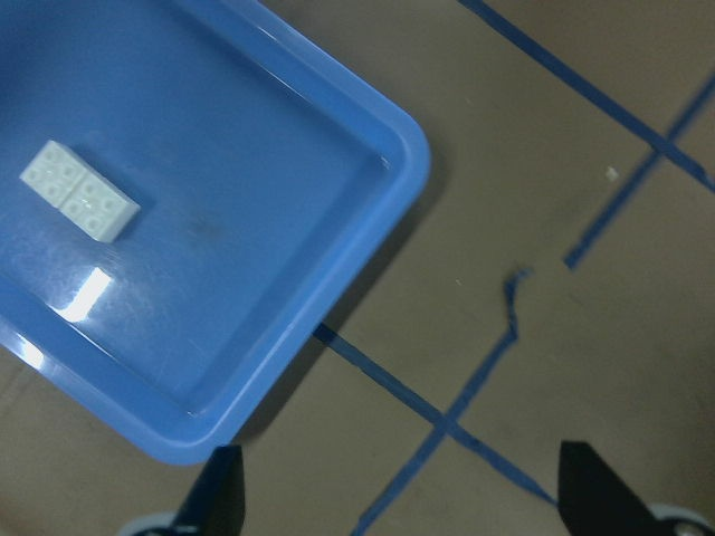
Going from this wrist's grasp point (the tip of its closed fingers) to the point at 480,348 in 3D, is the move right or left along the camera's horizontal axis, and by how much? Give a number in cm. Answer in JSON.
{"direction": "right", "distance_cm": 6.9}

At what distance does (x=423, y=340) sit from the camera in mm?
346

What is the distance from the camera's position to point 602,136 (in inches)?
13.54

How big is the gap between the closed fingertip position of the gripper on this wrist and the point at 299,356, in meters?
0.19

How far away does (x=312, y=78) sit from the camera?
332 millimetres

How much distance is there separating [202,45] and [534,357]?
304mm

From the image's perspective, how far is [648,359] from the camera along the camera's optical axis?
345 mm

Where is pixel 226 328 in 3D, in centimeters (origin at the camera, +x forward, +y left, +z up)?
(34.6, 8.9, -3.9)

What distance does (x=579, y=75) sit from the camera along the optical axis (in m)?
0.34

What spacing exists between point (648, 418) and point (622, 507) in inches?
10.85

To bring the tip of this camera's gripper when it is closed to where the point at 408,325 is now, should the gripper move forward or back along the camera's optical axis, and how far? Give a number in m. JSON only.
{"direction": "forward", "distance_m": 0.186}

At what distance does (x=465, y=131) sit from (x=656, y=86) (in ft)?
0.43

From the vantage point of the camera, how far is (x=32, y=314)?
33.8 centimetres

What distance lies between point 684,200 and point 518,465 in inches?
8.19

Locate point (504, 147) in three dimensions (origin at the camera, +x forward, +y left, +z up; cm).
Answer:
(34.4, -9.6, 8.1)

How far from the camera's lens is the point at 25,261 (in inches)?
13.78

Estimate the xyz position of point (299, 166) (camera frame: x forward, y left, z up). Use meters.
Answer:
(0.345, 0.039, 0.068)

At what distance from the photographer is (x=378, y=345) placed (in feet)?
1.14

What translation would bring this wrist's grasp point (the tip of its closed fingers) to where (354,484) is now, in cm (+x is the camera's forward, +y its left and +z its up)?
(18.8, 1.5, -8.6)

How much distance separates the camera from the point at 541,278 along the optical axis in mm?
345

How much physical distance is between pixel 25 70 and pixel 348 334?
0.28m

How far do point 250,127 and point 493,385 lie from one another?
9.29 inches
